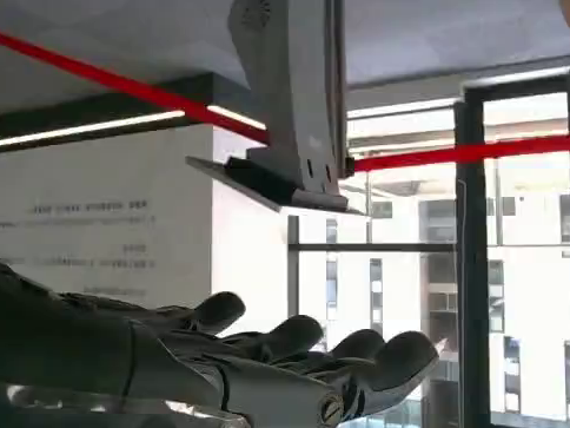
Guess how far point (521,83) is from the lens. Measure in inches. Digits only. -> 127.4
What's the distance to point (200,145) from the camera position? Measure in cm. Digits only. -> 328.3
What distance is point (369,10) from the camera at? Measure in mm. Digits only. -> 2427
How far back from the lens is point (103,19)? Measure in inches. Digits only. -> 98.6
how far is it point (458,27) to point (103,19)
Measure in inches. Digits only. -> 70.9
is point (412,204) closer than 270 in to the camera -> Yep.
